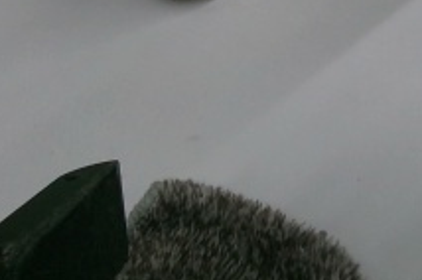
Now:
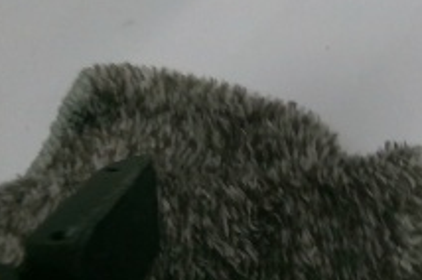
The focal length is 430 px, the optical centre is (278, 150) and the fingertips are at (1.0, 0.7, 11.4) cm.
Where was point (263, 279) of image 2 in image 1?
out of view
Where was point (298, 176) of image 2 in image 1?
out of view
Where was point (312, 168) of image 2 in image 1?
out of view
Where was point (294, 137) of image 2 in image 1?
[322, 264]
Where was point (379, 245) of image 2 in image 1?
out of view
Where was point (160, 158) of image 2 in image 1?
[207, 265]
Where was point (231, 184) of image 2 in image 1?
out of view
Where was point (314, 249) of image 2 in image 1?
out of view
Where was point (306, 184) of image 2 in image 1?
out of view
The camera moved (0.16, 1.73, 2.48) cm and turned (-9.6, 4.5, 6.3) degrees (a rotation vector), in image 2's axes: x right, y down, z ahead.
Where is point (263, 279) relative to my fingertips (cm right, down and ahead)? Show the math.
In image 1: out of view, so can't triangulate
Estimated depth ~ 10.3 cm
Right of the camera = (x - centre x) * depth / focal length = (263 - 278) * 10.3 / 430 = -0.4 cm
Down from the camera = (y - centre y) * depth / focal length = (279 - 150) * 10.3 / 430 = 3.1 cm
Offset = (right, down, depth) - fingertips = (-0.4, 3.1, 10.3) - (1.0, 0.7, 11.4) = (-1.4, 2.4, -1.1) cm
Would the fingertips close on that exact spot? no
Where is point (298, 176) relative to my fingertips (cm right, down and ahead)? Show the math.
In image 1: out of view, so can't triangulate
Estimated depth ~ 12.0 cm
Right of the camera = (x - centre x) * depth / focal length = (298 - 278) * 12.0 / 430 = 0.6 cm
Down from the camera = (y - centre y) * depth / focal length = (176 - 150) * 12.0 / 430 = 0.7 cm
Offset = (right, down, depth) - fingertips = (0.6, 0.7, 12.0) - (1.0, 0.7, 11.4) = (-0.4, 0.0, 0.6) cm
Would the fingertips close on that exact spot? maybe
